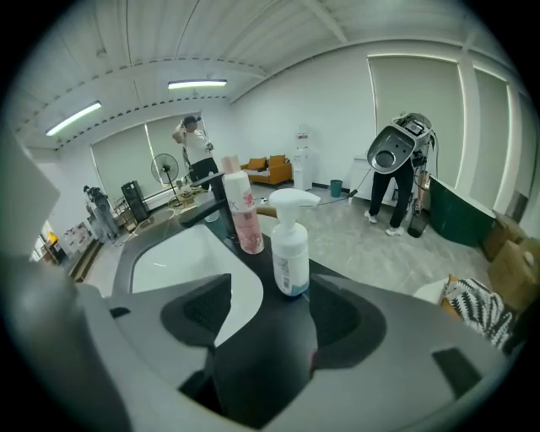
> Roughly how far is the spot at pixel (253, 236) from the spot at pixel (242, 177) in the actual scene? I need it in metres. Use a full sentence.
The straight-line distance between the spot at pixel (253, 236) and the spot at pixel (242, 177) is 0.12 m.
> dist the spot at pixel (325, 154) to the spot at pixel (188, 239)? I need it in metres. Use a full sentence.
distance from the spot at pixel (325, 154) to the spot at pixel (188, 239) is roughly 2.62 m
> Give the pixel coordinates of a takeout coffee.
I can't tell, because I don't see any takeout coffee.
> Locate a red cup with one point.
I don't see the red cup anywhere in the frame.
> Where in the image can you see the white pump bottle?
(290, 245)
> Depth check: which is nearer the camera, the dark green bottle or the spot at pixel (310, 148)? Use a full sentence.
The camera can't see the dark green bottle from here.
